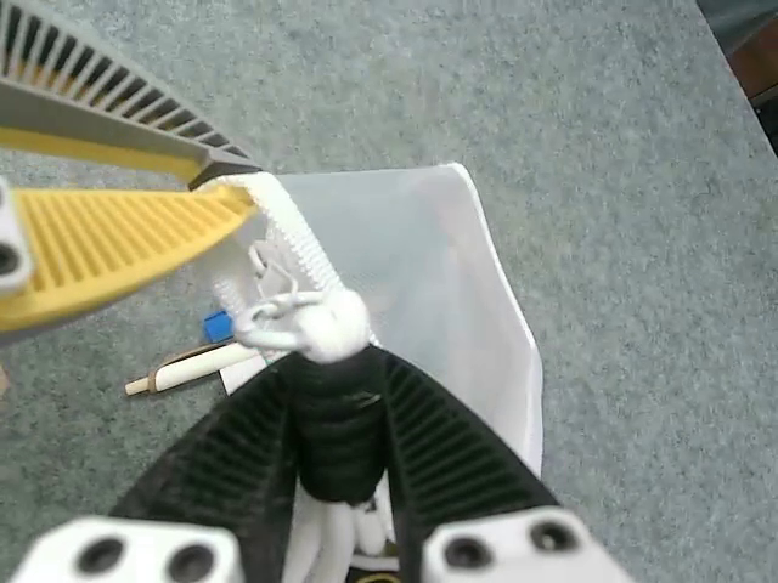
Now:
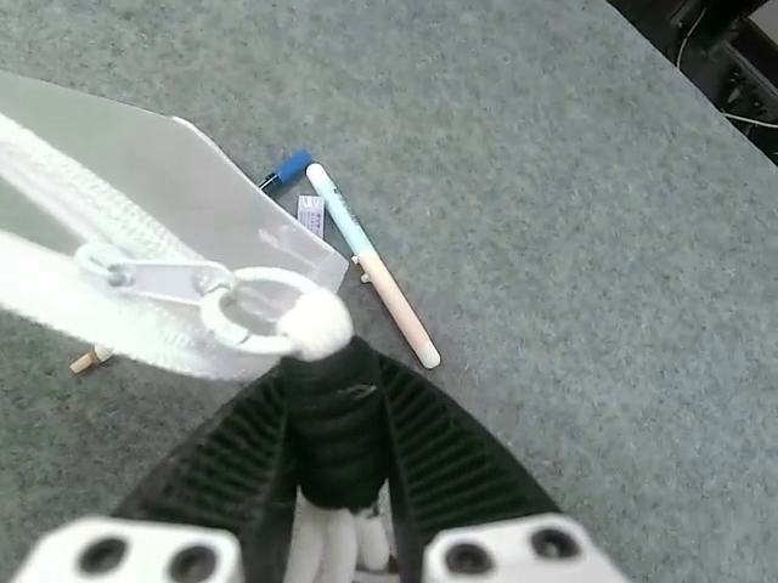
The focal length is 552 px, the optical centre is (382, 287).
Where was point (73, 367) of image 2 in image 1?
[127, 388]
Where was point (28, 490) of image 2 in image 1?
[43, 506]
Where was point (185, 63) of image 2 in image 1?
[335, 102]
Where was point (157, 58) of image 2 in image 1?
[309, 89]
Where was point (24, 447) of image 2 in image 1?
[54, 460]
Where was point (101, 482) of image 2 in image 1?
hidden
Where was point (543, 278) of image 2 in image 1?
[628, 438]
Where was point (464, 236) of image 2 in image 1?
[560, 366]
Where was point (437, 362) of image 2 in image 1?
hidden
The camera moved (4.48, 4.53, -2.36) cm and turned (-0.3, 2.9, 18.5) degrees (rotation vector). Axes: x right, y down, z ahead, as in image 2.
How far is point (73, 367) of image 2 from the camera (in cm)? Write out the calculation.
Match in image 1: (127, 388)
Lens distortion: small
With the camera's turn undone = (127, 388) rotated by (0.3, -2.9, -18.5) degrees = (139, 469)
Shift in y = 469 - 367 = 102 px
Pixels from centre = 469 - 287 = 182 px
Depth = (focal length * move down - pixels from centre * move ahead) / shift = (552 * 4.53 - 182 * (-2.36)) / 102 = (2500.56 - (-429.52)) / 102 = 2930.08 / 102 = 28.7 cm
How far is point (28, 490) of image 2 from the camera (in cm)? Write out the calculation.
Match in image 1: (43, 506)
Lens distortion: small
With the camera's turn undone = (43, 506) rotated by (0.3, -2.9, -18.5) degrees = (95, 612)
Shift in y = 612 - 490 = 122 px
Pixels from centre = 612 - 287 = 325 px
Depth = (focal length * move down - pixels from centre * move ahead) / shift = (552 * 4.53 - 325 * (-2.36)) / 122 = (2500.56 - (-767)) / 122 = 3267.56 / 122 = 26.8 cm
